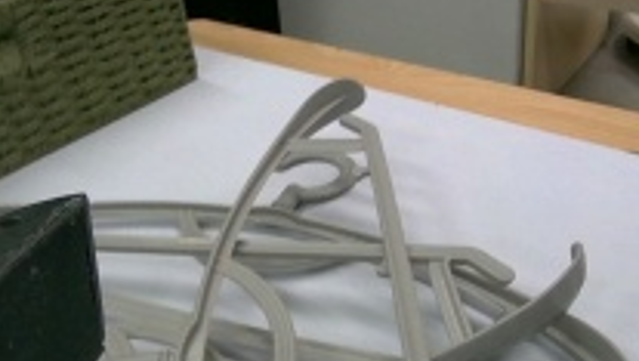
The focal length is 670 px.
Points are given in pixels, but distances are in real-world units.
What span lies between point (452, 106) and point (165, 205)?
246mm

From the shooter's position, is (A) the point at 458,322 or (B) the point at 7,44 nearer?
(A) the point at 458,322

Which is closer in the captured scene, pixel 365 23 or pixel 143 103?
pixel 143 103

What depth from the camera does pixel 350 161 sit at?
1.525 ft

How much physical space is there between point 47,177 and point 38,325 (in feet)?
1.465

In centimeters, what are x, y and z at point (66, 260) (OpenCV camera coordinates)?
(-3.2, 1.0, 8.7)

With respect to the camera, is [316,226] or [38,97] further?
[38,97]

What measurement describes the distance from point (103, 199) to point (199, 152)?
7.7 cm

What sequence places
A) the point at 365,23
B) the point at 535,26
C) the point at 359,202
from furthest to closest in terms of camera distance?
the point at 365,23 > the point at 535,26 > the point at 359,202

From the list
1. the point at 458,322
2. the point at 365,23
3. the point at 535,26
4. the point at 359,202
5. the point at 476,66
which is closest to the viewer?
the point at 458,322

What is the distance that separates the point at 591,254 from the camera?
0.364 meters

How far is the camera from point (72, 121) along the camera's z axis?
0.531 m

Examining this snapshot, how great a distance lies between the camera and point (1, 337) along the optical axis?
0.074 metres

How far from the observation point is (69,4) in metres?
0.507

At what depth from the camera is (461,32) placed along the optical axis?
5.342 feet

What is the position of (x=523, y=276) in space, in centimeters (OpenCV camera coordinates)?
(11.0, 5.2, 35.6)

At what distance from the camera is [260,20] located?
5.486 feet

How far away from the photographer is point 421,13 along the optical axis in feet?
5.463

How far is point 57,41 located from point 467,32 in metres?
1.270

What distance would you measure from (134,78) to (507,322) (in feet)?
1.265

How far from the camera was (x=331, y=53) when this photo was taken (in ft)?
2.170

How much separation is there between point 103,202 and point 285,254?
13.9cm

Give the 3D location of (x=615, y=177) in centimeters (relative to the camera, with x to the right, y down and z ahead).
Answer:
(19.1, -0.2, 42.1)
